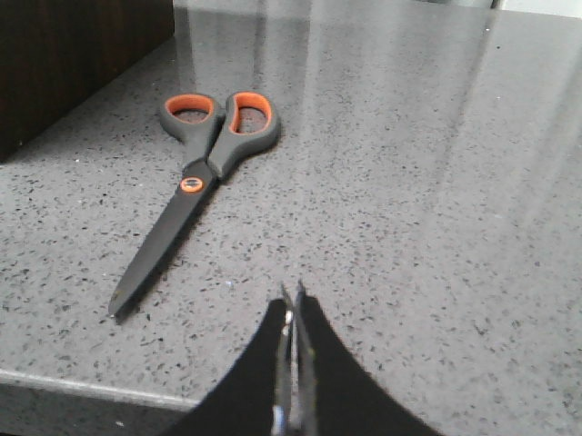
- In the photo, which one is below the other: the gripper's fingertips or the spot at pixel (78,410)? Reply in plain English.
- The spot at pixel (78,410) appears below the gripper's fingertips in the photo.
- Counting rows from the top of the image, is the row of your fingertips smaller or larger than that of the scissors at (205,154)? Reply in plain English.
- The row number is larger for the fingertips.
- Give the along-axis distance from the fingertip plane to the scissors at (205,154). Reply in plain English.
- Looks like 14.3 cm.
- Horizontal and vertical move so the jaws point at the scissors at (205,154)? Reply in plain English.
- Move 4.8 cm to the left and 1.2 cm up to align with the scissors at (205,154).
